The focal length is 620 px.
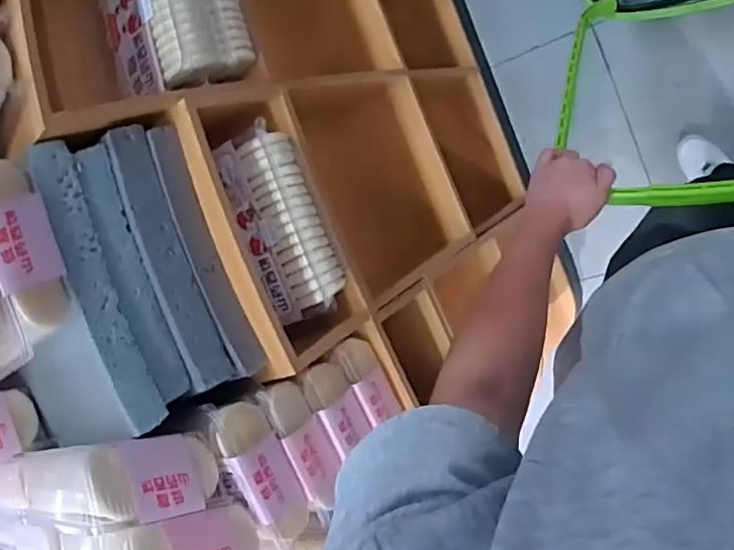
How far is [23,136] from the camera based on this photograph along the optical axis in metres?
0.58

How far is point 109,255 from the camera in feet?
2.03

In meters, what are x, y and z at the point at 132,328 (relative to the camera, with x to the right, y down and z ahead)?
(-0.250, 0.055, 0.621)

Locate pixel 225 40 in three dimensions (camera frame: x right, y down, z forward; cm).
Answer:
(-19.6, -29.2, 75.0)

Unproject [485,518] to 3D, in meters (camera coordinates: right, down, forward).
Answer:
(0.051, 0.115, 0.274)

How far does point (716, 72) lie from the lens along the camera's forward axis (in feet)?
3.82

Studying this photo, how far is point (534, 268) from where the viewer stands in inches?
21.74

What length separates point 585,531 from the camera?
236 mm

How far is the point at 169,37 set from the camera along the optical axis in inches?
27.45

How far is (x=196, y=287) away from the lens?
690 mm

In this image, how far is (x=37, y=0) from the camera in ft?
2.35

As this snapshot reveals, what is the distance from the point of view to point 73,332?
59.3cm
